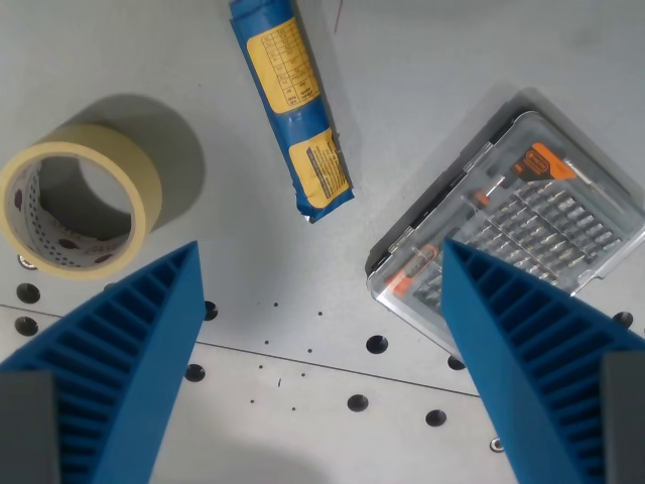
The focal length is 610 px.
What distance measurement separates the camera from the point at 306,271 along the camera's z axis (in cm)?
47.0

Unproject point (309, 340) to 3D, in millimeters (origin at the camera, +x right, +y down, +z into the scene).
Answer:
(-13, 75, 495)

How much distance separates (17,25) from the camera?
0.393 meters

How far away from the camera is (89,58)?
1.321ft

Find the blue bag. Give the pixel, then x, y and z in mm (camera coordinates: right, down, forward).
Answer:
(292, 106), at (-21, -90, 388)

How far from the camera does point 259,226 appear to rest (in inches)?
17.86

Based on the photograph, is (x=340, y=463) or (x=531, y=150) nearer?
(x=531, y=150)

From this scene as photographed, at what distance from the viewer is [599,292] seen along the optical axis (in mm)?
476

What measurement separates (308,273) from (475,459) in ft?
0.768

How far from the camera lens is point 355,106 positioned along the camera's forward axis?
418 mm

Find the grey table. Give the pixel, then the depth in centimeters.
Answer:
(424, 61), 40.6 centimeters

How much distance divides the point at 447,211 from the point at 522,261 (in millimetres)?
68

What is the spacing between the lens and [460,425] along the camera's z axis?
20.85 inches

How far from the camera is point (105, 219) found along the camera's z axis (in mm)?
448

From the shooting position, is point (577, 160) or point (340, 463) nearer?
point (577, 160)

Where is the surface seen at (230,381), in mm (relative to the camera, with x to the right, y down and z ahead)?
(-80, 111, 510)

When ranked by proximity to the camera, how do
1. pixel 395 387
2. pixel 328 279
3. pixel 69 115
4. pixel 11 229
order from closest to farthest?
pixel 11 229
pixel 69 115
pixel 328 279
pixel 395 387

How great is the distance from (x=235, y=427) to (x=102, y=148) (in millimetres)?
268
